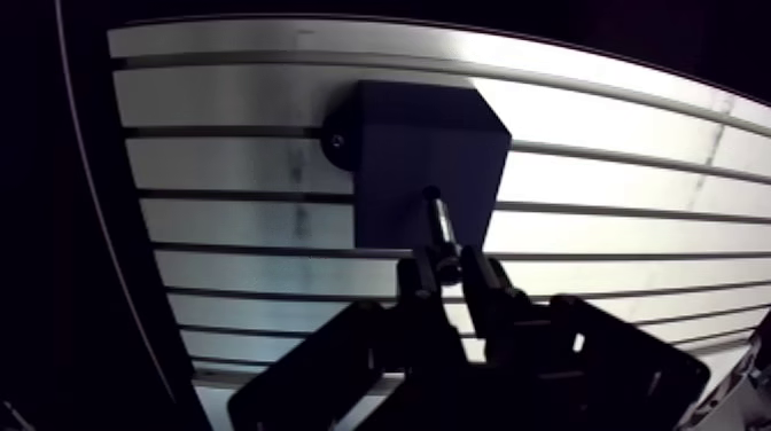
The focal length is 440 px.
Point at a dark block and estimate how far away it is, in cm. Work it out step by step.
Position in the image: (427, 133)
Edge pixels: (356, 165), (503, 165)
Size in the image = 503 − 356 = 147 px
Real size ≈ 7.4 cm
Distance = focal length × real size ÷ size in the image = 440 × 7.4 ÷ 147 = 22.1 cm
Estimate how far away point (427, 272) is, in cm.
15.2
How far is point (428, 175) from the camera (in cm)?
21.9
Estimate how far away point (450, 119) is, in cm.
21.6
